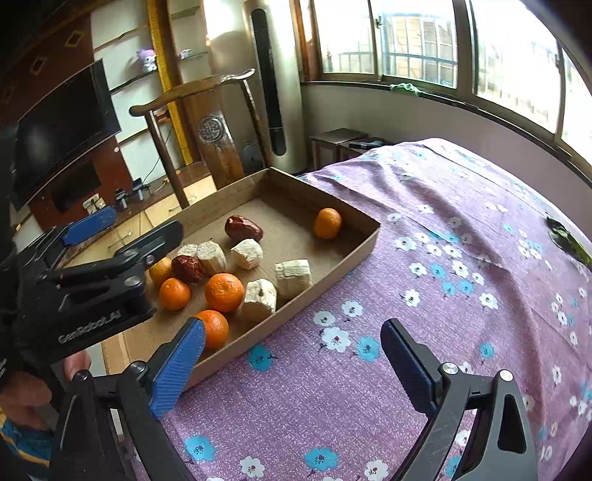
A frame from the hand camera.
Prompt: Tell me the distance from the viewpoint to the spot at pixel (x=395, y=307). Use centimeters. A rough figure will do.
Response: The spot at pixel (x=395, y=307) sits 21 centimeters from the camera.

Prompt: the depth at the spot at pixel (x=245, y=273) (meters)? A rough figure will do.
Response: The spot at pixel (x=245, y=273) has a depth from the camera of 0.24 meters.

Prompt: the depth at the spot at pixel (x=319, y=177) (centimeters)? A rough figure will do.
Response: The spot at pixel (x=319, y=177) sits 38 centimeters from the camera.

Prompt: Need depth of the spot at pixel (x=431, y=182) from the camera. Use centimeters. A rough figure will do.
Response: In camera coordinates, the spot at pixel (x=431, y=182) has a depth of 36 centimeters.

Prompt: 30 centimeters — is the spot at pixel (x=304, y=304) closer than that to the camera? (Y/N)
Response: Y

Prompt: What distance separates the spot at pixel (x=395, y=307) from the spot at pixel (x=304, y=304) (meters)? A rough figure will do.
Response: The spot at pixel (x=395, y=307) and the spot at pixel (x=304, y=304) are 0.09 meters apart.

